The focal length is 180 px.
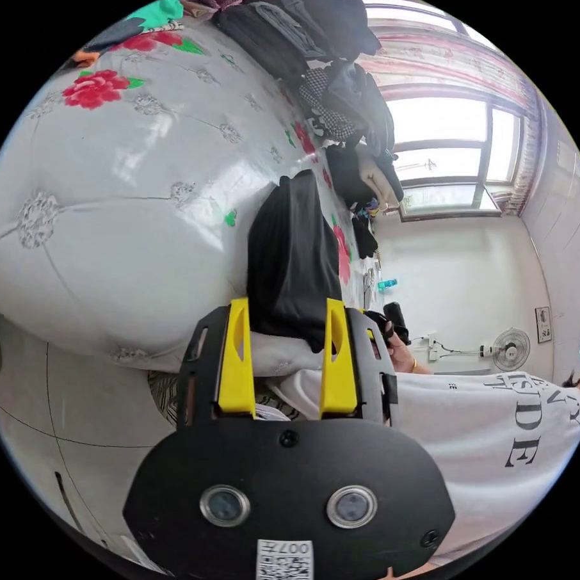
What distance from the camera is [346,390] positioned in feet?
0.21

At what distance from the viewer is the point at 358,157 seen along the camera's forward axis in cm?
61.7

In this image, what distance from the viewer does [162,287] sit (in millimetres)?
110

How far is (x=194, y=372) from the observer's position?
0.07 m

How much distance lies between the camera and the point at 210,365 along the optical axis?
72 mm

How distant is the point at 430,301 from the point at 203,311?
231.1 centimetres

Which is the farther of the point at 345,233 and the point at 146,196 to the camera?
the point at 345,233

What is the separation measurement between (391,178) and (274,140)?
0.59 m

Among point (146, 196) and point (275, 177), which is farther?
point (275, 177)

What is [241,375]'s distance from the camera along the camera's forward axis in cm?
7.0

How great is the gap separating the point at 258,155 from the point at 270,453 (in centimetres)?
32.0

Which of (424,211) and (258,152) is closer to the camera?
(258,152)

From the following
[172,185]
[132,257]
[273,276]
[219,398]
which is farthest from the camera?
[273,276]

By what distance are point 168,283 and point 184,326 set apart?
35 millimetres

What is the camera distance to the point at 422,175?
1697 mm

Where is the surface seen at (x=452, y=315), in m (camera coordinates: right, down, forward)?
(1.830, 0.265, 1.511)

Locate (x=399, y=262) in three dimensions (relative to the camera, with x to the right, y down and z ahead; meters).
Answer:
(1.389, -0.359, 2.031)

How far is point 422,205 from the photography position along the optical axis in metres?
1.72

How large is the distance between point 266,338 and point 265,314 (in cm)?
3.1

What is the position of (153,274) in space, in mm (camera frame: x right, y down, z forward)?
(-95, -12, 104)

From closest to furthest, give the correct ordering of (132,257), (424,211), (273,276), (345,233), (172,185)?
(132,257)
(172,185)
(273,276)
(345,233)
(424,211)

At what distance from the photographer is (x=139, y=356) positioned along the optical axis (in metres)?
0.10

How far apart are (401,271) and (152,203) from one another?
7.924 feet
